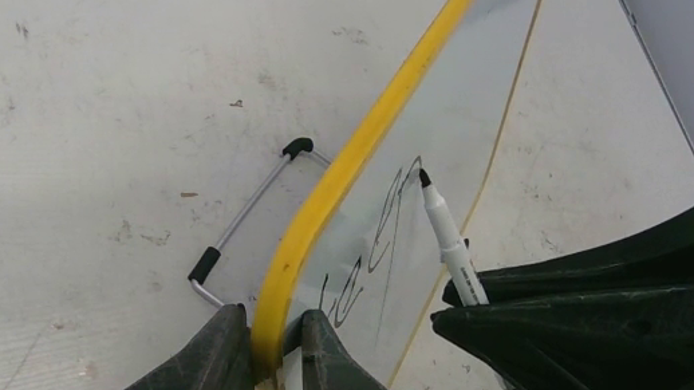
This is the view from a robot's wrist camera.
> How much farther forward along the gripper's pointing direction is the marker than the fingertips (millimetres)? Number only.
70
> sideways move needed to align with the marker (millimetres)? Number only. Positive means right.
69
